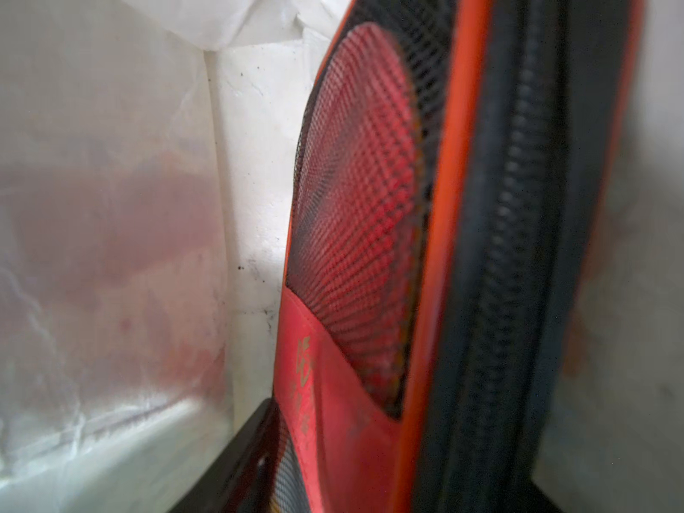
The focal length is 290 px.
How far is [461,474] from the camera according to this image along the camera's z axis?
0.054 metres

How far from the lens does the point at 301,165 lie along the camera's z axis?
0.119 metres

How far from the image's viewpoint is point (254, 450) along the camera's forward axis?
8.6cm

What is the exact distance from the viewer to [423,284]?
0.056m

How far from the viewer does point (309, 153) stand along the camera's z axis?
0.365 feet

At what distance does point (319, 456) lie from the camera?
84 mm

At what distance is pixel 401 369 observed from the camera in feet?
0.204

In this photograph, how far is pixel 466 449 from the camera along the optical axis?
53mm
